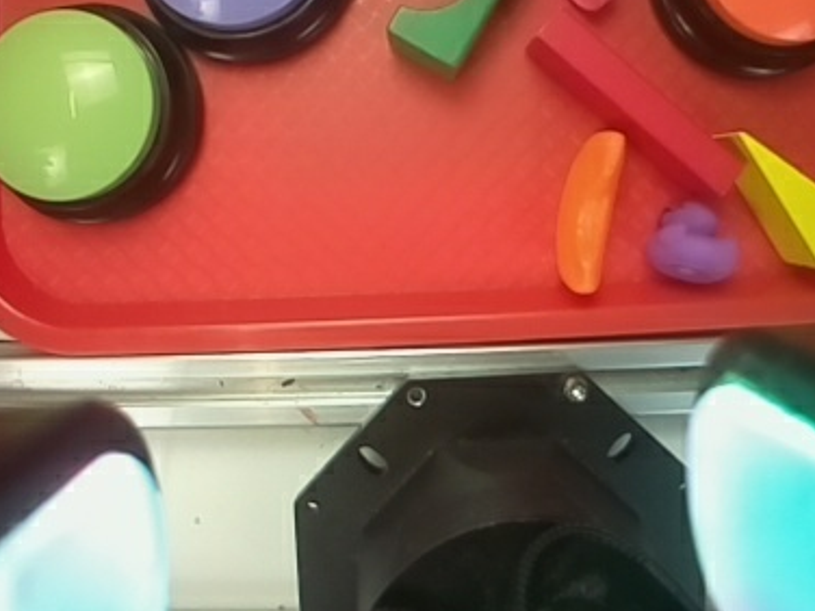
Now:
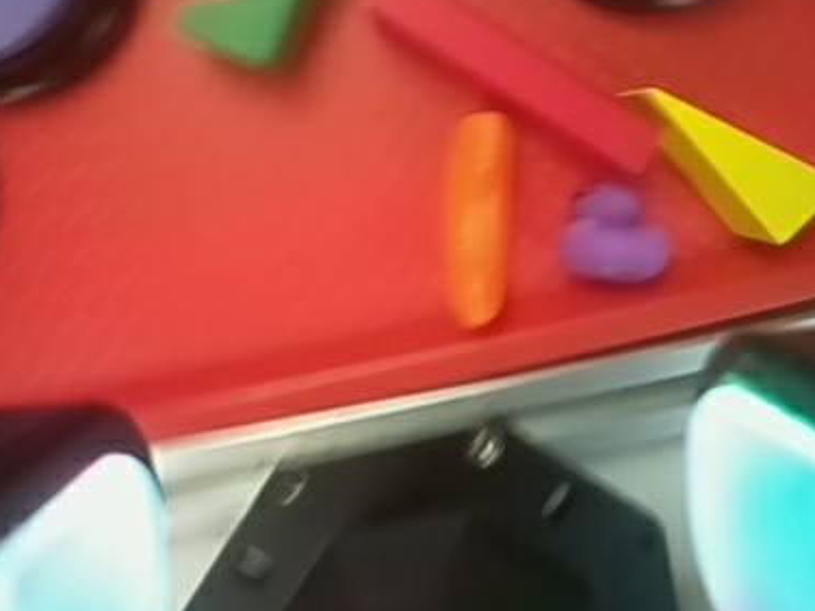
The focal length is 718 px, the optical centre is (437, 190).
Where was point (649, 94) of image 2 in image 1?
[738, 136]
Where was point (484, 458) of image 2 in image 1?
[575, 395]
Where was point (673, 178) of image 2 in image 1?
[741, 209]
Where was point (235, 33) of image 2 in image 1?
[431, 40]
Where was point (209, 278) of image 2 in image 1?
[364, 229]
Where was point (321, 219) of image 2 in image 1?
[460, 197]
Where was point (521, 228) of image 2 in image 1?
[616, 230]
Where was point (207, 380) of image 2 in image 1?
[350, 310]
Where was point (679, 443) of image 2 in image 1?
hidden
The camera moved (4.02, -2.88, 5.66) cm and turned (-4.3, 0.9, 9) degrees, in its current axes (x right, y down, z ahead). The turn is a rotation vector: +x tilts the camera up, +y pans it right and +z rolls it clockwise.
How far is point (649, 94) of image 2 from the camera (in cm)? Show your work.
In image 1: (738, 136)
Lens distortion: small
Without the rotation = (738, 136) rotated by (4.3, -0.9, -9) degrees = (712, 36)
Disparity in x = 712 - 649 = 63 px
Pixels from centre = 712 - 437 = 275 px
Depth = (focal length · move right - pixels from centre · move ahead) / disparity = (718 · 4.02 - 275 · 5.66) / 63 = (2886.36 - 1556.5) / 63 = 1329.86 / 63 = 21.1 cm
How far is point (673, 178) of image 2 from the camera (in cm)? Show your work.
In image 1: (741, 209)
Lens distortion: small
Without the rotation = (741, 209) rotated by (4.3, -0.9, -9) degrees = (724, 109)
Disparity in y = 109 - 178 = -69 px
Pixels from centre = 109 - 190 = -81 px
Depth = (focal length · move down - pixels from centre · move ahead) / disparity = (718 · (-2.88) - (-81) · 5.66) / (-69) = (-2067.84 - (-458.46)) / (-69) = -1609.38 / (-69) = 23.3 cm
